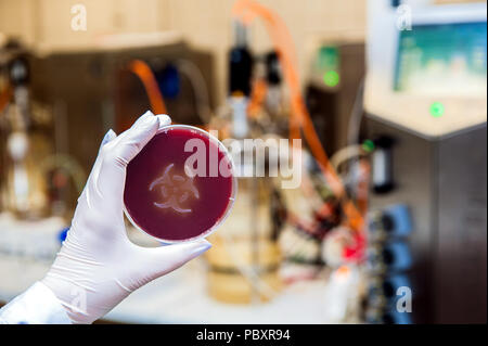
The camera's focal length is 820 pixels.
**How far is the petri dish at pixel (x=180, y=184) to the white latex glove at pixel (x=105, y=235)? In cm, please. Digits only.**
7.9

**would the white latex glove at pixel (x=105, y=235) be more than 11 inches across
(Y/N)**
N.

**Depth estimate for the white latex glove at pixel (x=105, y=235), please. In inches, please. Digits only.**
25.8

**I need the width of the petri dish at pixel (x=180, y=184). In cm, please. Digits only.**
9.0

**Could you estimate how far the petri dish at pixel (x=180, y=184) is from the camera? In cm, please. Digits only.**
62.8

